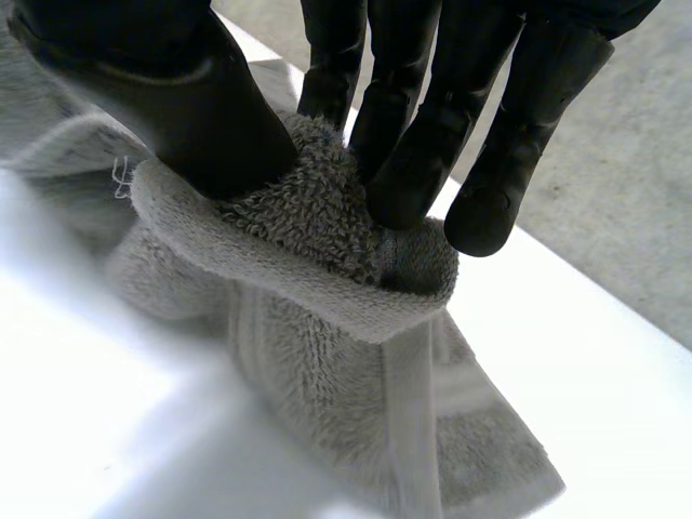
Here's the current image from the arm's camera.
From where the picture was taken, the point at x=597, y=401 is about 15 in away.
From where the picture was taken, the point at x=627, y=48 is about 21 in away.
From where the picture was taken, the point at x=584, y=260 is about 25 in away.
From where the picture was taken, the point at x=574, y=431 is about 13 in away.
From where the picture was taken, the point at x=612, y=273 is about 24 in away.
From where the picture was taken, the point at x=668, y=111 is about 21 in away.
